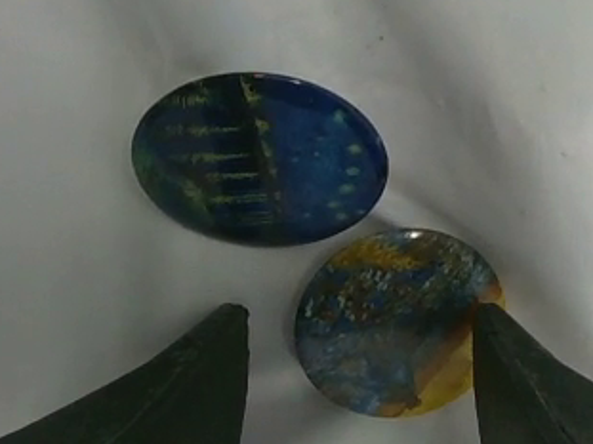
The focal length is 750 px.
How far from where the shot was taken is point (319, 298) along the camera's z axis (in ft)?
0.454

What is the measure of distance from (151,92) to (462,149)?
5.6 cm

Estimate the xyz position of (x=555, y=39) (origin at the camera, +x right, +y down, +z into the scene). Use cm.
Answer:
(4.8, -3.4, 13.3)

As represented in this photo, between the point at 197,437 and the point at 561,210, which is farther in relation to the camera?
the point at 561,210

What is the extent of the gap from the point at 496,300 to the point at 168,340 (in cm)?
6.2

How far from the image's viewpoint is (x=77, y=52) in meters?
0.123

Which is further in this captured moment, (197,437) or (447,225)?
(447,225)

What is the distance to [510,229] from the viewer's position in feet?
0.463

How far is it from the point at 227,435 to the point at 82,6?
74mm

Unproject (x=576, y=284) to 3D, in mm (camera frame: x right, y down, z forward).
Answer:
(57, 13, 147)

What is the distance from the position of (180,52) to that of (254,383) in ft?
0.207

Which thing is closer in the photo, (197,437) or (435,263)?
(197,437)

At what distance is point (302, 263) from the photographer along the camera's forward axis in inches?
5.50

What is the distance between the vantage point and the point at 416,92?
0.437 feet

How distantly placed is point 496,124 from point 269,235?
4.6cm

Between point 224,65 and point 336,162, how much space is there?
0.98 inches

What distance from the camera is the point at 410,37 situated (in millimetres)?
129

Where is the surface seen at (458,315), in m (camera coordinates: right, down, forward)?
(0.031, 0.018, 0.140)

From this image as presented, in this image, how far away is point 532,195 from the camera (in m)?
0.140

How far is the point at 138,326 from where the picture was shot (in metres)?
0.138

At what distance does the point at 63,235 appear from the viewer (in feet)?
0.434
